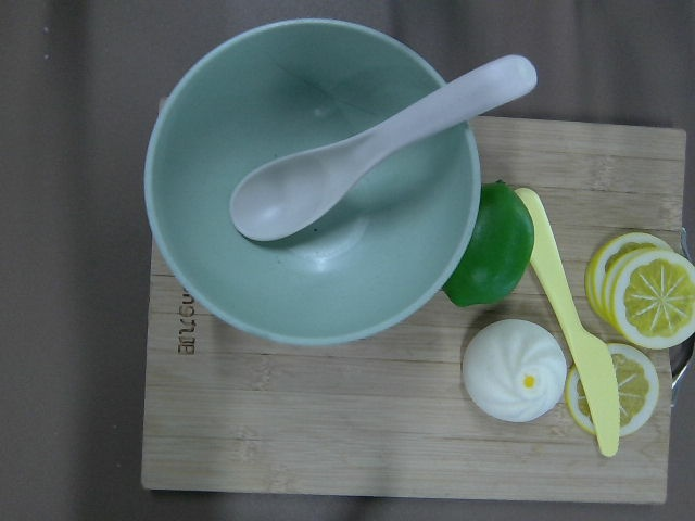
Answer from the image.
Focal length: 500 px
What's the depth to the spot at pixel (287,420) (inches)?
12.0 inches
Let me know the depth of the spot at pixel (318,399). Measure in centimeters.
30.6 centimeters
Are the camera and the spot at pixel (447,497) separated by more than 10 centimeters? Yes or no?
yes
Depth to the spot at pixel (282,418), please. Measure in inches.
12.0 inches
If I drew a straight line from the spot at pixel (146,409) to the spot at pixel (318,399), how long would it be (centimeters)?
10.4 centimeters
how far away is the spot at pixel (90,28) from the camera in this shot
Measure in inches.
12.4 inches
